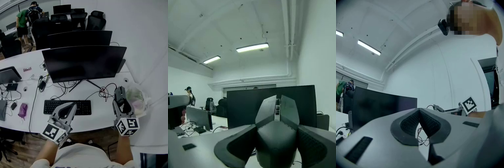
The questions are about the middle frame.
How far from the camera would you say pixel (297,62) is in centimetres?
About 300 cm
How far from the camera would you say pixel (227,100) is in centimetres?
About 58 cm
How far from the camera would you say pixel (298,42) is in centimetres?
About 223 cm
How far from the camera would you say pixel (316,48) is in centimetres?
About 89 cm
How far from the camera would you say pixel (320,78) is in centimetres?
About 86 cm
